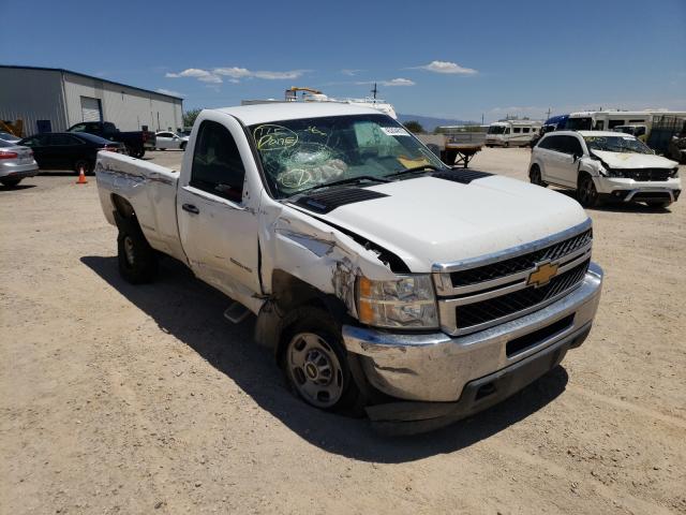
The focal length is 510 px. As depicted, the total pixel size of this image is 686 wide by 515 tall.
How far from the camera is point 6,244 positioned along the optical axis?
7.76 meters

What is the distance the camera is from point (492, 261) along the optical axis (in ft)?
8.55

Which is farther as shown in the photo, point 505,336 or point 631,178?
point 631,178

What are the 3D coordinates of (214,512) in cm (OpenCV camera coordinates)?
(-63, 125, 249)

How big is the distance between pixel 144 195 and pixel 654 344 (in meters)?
4.84

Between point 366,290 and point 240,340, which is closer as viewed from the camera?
point 366,290

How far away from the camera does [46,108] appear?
40.1 m

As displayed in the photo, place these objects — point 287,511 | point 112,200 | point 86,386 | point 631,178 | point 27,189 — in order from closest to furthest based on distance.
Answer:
1. point 287,511
2. point 86,386
3. point 112,200
4. point 631,178
5. point 27,189

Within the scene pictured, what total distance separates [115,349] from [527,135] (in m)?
48.9

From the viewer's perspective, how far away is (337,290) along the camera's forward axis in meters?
2.77

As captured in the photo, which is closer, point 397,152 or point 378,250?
point 378,250

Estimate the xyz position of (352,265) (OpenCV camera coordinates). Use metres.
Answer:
(0.05, 0.04, 2.67)

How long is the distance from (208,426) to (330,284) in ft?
4.11

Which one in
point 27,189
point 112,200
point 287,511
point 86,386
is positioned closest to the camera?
point 287,511

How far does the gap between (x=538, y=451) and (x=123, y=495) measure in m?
2.28

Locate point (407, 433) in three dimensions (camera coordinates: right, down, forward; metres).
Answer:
(0.36, 0.97, 2.78)

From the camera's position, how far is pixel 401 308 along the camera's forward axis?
257cm

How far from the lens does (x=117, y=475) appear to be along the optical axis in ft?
9.01

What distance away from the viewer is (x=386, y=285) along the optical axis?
2.55 m

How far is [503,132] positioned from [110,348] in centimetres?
4941

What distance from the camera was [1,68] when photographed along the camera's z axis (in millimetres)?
39406

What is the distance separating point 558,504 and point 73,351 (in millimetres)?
3757

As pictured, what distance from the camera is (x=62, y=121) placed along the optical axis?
40469 millimetres
